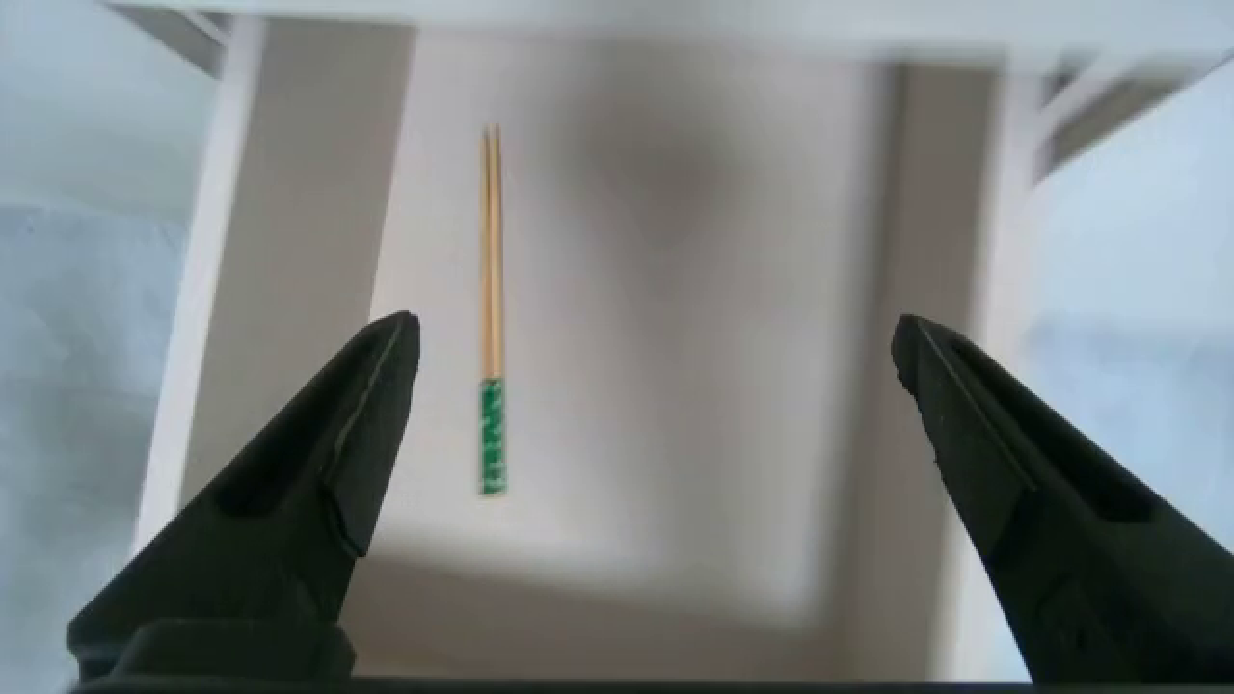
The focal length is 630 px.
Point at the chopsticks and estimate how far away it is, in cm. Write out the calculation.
Location: (490, 307)
Edge pixels: (492, 126), (492, 494)
Size in the image = 494 - 126 = 368 px
Real size ≈ 23.7 cm
Depth = focal length × real size / size in the image = 630 × 23.7 / 368 = 40.6 cm
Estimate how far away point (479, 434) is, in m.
0.400
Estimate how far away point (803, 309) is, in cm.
38.7
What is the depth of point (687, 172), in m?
0.402
